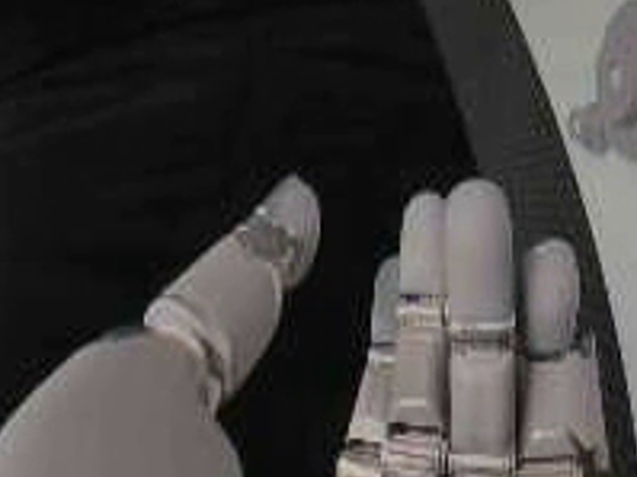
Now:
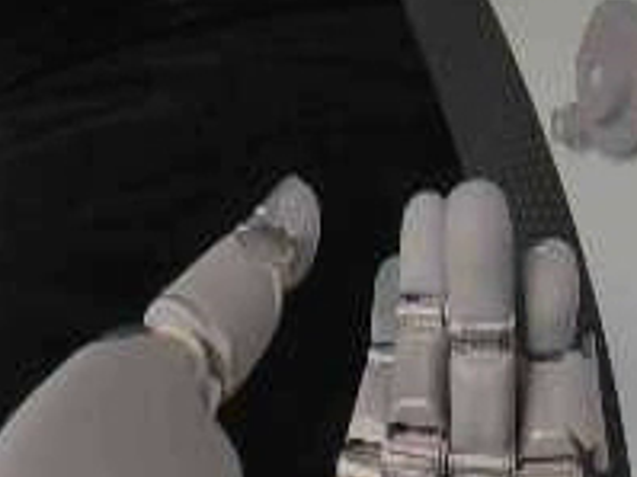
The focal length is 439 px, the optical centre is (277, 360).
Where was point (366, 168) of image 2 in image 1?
[380, 162]
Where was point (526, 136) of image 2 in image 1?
[543, 134]
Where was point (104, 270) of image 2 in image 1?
[115, 259]
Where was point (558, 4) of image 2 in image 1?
[578, 4]
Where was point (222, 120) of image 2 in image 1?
[235, 111]
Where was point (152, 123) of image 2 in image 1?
[165, 112]
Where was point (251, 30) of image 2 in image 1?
[265, 21]
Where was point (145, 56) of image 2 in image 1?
[159, 45]
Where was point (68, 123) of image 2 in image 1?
[81, 111]
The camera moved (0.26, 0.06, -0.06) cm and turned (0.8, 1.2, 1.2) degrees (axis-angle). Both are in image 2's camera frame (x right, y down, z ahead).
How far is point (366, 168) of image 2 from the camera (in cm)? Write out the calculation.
In image 1: (380, 162)
Lens distortion: too large to triangulate
Depth by eye ≈ 84.8 cm
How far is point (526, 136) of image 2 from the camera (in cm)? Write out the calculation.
In image 1: (543, 134)
Lens distortion: too large to triangulate
Depth by eye ≈ 26.3 cm
